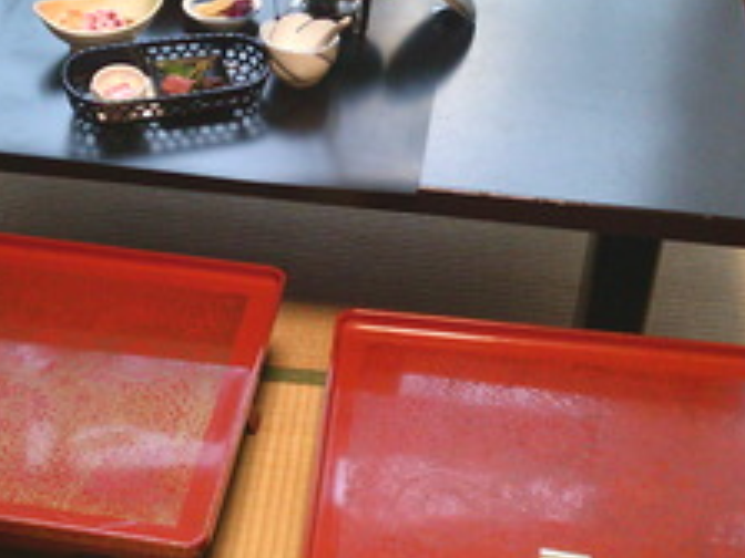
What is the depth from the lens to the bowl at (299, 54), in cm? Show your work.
Edge pixels: (261, 25), (347, 24)
Actual size across the view ≈ 10.9 cm
Apparent size = √((347 − 261)² + (25 − 24)²) = 86 px
Focal length ≈ 1310 px
Depth = focal length × actual size / apparent size = 1310 × 10.9 / 86 = 166.0 cm
